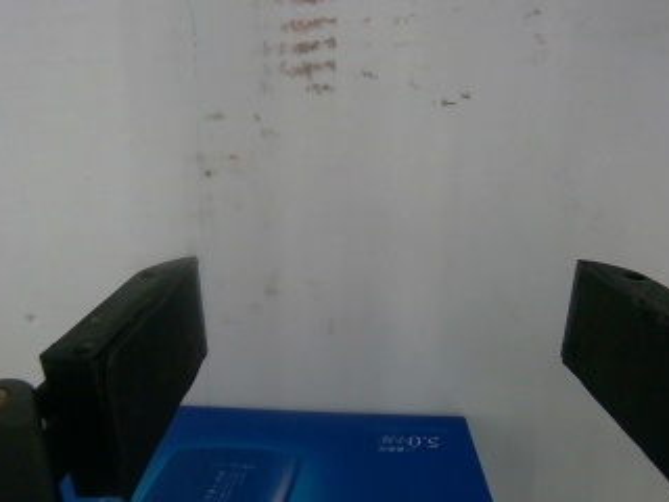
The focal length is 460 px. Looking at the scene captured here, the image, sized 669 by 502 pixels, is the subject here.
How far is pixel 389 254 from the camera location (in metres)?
0.26

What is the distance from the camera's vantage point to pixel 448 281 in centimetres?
25.9

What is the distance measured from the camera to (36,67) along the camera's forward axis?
0.845ft

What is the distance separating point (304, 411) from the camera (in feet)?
0.92

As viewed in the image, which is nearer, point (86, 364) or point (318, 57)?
point (86, 364)

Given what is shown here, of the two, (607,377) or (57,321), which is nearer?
(607,377)

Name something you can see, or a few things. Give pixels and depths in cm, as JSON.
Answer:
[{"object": "blue box", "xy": [314, 461], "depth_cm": 23.3}]

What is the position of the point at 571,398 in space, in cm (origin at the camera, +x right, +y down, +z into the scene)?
(14.1, 8.7, 26.6)

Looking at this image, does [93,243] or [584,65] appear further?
[93,243]

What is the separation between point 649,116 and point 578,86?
40 mm

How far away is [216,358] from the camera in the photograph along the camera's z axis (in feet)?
0.92

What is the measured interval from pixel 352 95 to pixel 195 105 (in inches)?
3.44

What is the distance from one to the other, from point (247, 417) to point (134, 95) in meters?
0.20

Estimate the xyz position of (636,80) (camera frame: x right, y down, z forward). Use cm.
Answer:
(15.7, -8.8, 23.2)

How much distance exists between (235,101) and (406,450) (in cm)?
21.1

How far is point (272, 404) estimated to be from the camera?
283 millimetres

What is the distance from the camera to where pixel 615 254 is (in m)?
0.25

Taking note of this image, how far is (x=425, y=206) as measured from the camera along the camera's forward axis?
252mm
